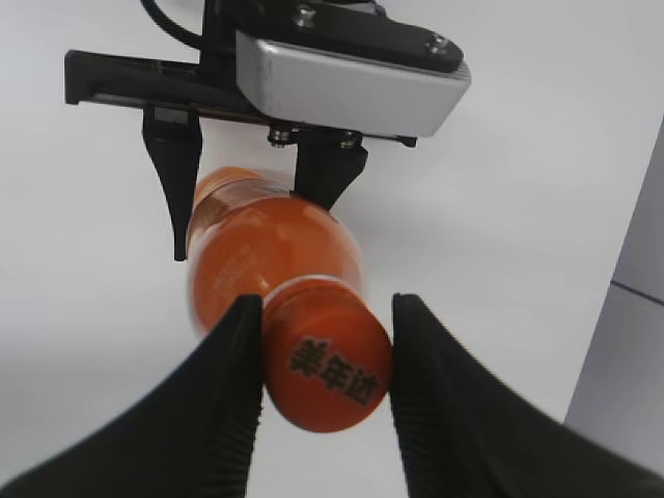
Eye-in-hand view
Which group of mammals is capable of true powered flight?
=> Bats
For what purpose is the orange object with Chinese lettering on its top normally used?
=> Holding a soft drink
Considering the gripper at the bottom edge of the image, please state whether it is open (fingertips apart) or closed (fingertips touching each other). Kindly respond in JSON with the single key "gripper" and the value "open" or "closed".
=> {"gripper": "open"}
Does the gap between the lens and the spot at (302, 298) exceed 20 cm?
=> no
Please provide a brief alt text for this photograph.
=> Two robot grippers at an orange bottle
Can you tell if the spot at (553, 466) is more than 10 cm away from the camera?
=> no
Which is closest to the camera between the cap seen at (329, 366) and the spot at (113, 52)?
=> the cap seen at (329, 366)
